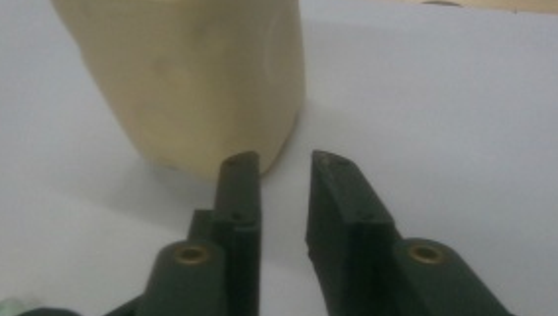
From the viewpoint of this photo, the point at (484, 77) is 257 mm away.
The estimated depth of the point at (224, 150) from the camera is 201 mm.
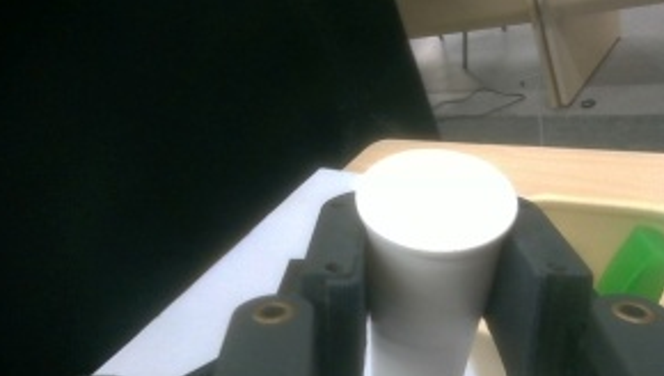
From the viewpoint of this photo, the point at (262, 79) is 1355 mm away.
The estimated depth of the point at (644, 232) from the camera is 189 mm.
